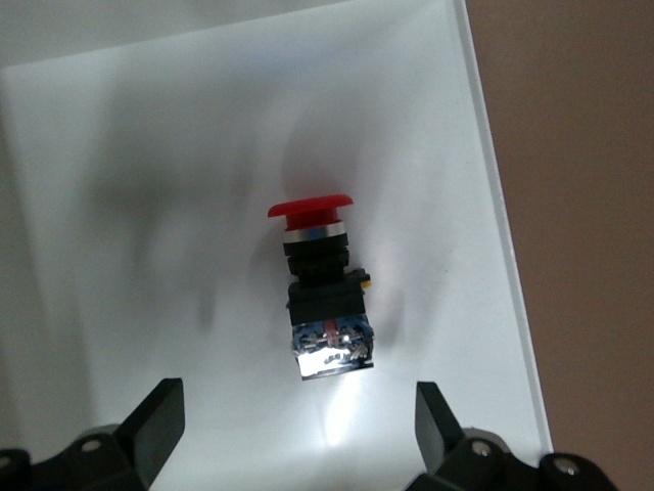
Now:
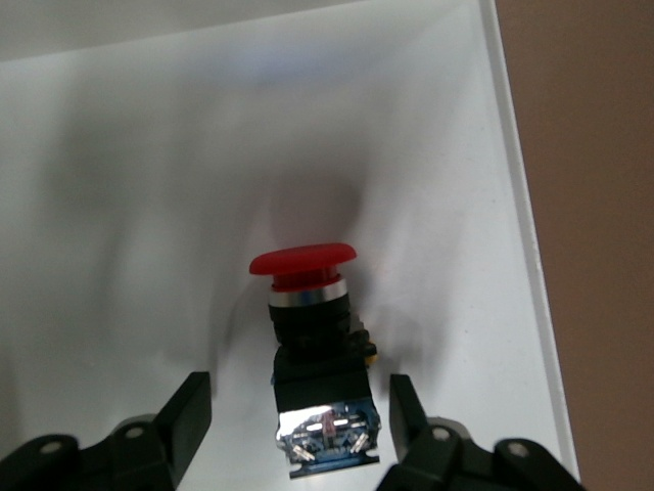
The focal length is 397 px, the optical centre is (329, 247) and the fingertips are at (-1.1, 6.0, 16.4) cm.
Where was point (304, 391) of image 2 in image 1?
[313, 309]
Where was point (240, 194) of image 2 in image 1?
[256, 159]
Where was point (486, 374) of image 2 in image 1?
[464, 307]
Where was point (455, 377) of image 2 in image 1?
[437, 310]
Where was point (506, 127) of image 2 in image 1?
[476, 101]
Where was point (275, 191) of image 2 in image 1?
[284, 156]
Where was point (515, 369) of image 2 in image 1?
[488, 302]
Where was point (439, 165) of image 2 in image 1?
[421, 132]
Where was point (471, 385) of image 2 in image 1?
[451, 316]
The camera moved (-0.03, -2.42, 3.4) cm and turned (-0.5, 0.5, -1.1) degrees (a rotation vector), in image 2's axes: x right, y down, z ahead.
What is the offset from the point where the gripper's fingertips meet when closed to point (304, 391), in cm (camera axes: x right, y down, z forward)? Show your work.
Match in image 1: (313, 309)
Lens distortion: small
Corrected for the turn = (313, 309) rotated by (0.5, -0.5, 1.1) degrees = (308, 305)
Parallax in y = 305 - 391 = -86 px
Pixels from centre = 305 - 247 = 58 px
Depth = (focal length * move down - pixels from centre * move ahead) / parallax = (397 * (-2.42) - 58 * 3.4) / (-86) = (-960.74 - 197.2) / (-86) = -1157.94 / (-86) = 13.5 cm
Right of the camera = (x - centre x) * depth / focal length = (304 - 329) * 13.5 / 397 = -0.9 cm
Down from the camera = (y - centre y) * depth / focal length = (391 - 247) * 13.5 / 397 = 4.9 cm
Offset = (right, down, depth) - fingertips = (-0.9, 4.9, 13.5) - (-1.1, 6.0, 16.4) = (0.2, -1.1, -2.9) cm
Between the fingers? maybe
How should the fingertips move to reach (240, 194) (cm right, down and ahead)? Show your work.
Match in image 1: (256, 159)
Lens distortion: small
Corrected for the turn = (256, 159) rotated by (0.5, -0.5, 1.1) degrees = (254, 154)
Parallax in y = 154 - 194 = -40 px
Pixels from centre = 154 - 247 = -93 px
Depth = (focal length * move down - pixels from centre * move ahead) / parallax = (397 * (-2.42) - (-93) * 3.4) / (-40) = (-960.74 - (-316.2)) / (-40) = -644.54 / (-40) = 16.1 cm
Right of the camera = (x - centre x) * depth / focal length = (240 - 329) * 16.1 / 397 = -3.6 cm
Down from the camera = (y - centre y) * depth / focal length = (194 - 247) * 16.1 / 397 = -2.1 cm
Offset = (right, down, depth) - fingertips = (-3.6, -2.1, 16.1) - (-1.1, 6.0, 16.4) = (-2.5, -8.1, -0.3) cm
Between the fingers? no
